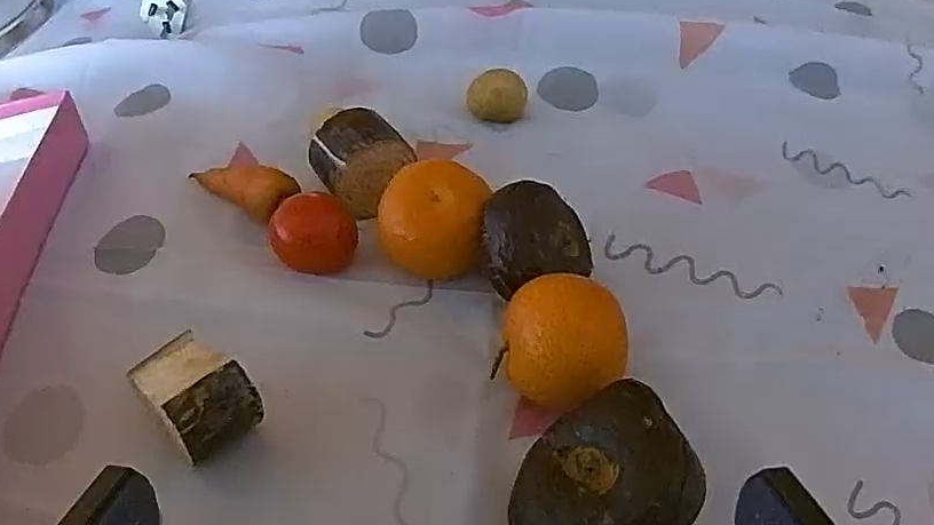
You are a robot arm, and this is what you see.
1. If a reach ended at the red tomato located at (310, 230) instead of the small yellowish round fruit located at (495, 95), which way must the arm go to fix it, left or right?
Right
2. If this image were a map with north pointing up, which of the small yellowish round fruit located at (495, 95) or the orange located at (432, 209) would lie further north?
The small yellowish round fruit
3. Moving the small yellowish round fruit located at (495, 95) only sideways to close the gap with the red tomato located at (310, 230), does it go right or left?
Left
